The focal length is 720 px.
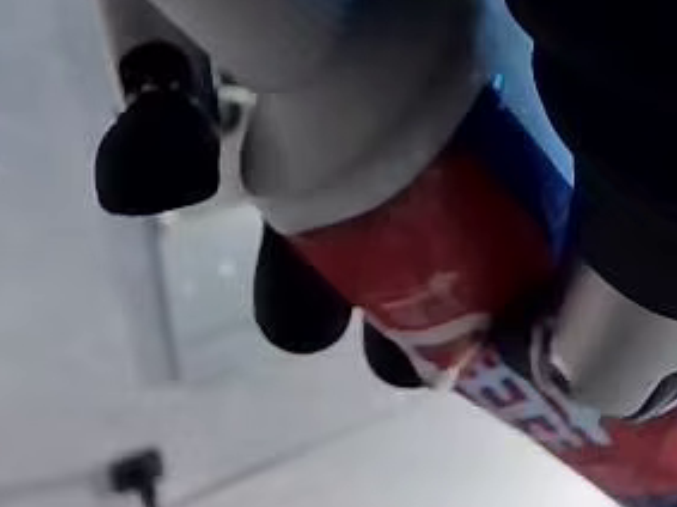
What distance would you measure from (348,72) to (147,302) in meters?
0.628

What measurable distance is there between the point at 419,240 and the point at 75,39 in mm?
495

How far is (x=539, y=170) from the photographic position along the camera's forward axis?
83 millimetres

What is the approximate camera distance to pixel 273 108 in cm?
8.5

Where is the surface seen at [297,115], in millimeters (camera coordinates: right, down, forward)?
(-4, -15, 83)

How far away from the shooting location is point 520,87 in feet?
0.264

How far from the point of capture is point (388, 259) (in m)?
0.088

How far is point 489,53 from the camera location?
78 mm

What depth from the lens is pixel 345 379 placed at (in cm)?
88.0

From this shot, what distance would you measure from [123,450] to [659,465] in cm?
74.0

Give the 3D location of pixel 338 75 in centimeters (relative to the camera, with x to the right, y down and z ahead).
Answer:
(0.0, -1.9, 8.0)

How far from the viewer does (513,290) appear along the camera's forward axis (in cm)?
8.9

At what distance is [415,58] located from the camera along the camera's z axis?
78mm

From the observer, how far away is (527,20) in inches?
2.42

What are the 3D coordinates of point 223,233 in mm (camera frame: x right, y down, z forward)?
(-104, -17, 680)
